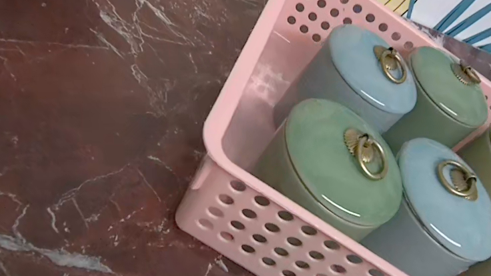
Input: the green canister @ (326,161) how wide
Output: 3.2 inches
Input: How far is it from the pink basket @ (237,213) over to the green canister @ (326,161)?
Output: 2.3 inches
